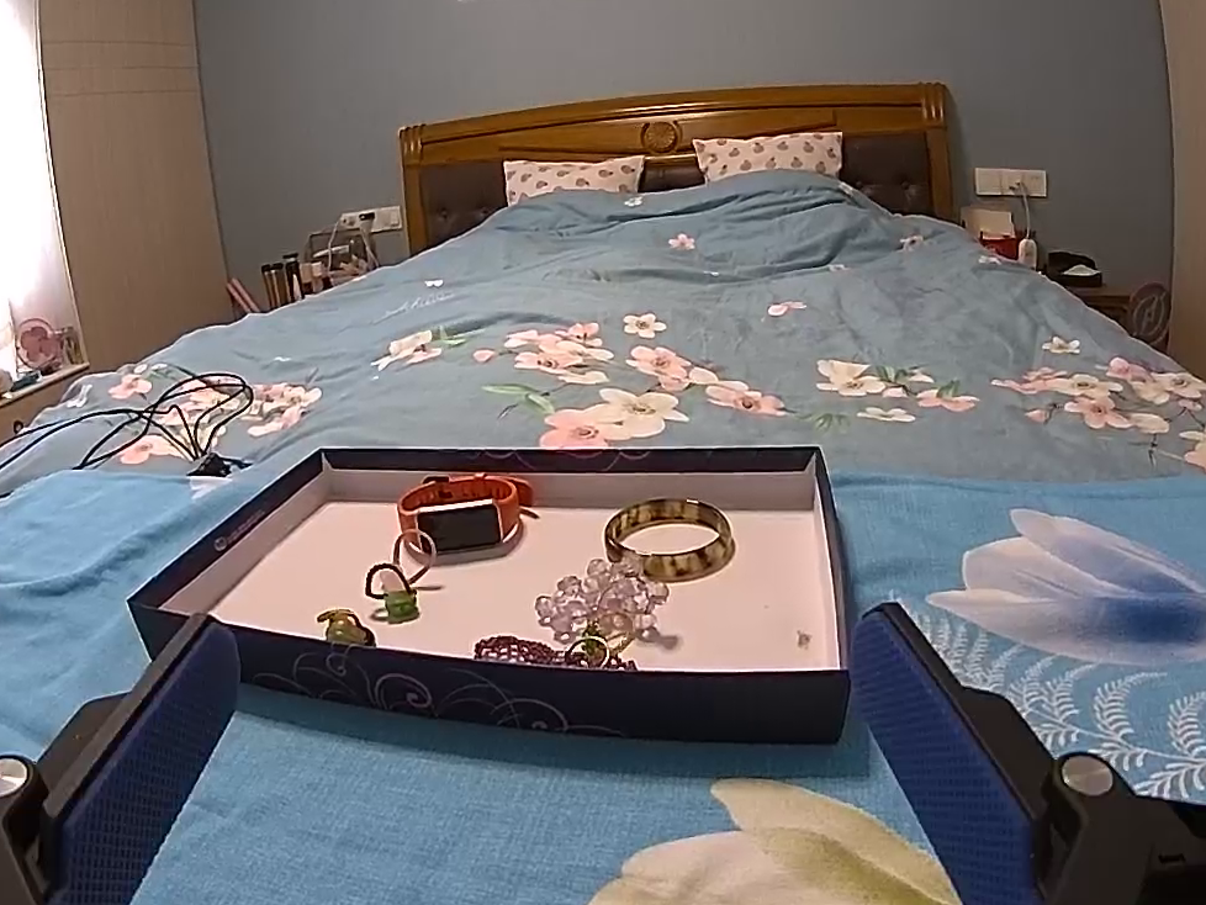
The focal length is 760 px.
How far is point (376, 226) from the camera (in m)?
2.70
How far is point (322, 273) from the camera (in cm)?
263.7
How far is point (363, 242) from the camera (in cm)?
273.2
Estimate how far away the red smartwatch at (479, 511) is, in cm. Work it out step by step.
Actual span ≈ 6.6 cm
Edges: (399, 520), (526, 507)
Span in the image = √((526 − 399)² + (520 − 507)²) = 128 px
Distance = focal length × actual span / span in the image = 760 × 6.6 / 128 = 39.2 cm
